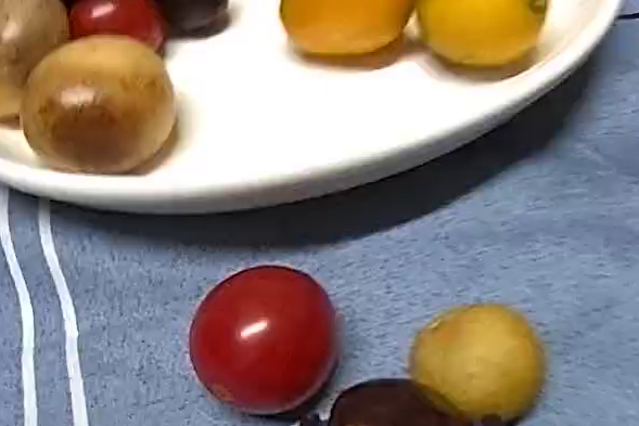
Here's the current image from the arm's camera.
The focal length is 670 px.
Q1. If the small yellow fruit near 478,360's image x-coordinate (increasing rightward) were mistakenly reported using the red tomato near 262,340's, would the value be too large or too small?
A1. too small

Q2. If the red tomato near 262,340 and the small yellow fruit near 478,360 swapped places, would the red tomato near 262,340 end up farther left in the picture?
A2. no

